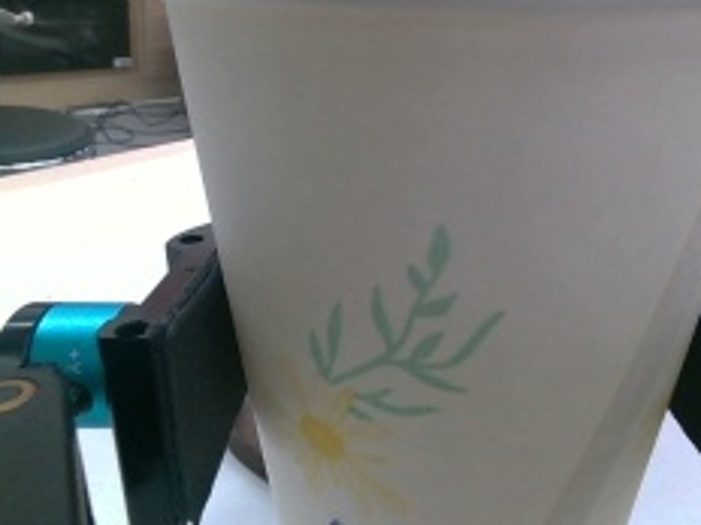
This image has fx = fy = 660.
Guess how far the spot at pixel column 143, row 221 is from the lens.
Estimated at 16.7 in.
For the spot at pixel column 273, row 523 and the spot at pixel column 415, row 191, which is farther from the camera?
The spot at pixel column 273, row 523, I'd say.
Can you tell me whether the spot at pixel column 509, row 297 or the spot at pixel column 696, row 420 is closer to the camera?
That would be the spot at pixel column 509, row 297.
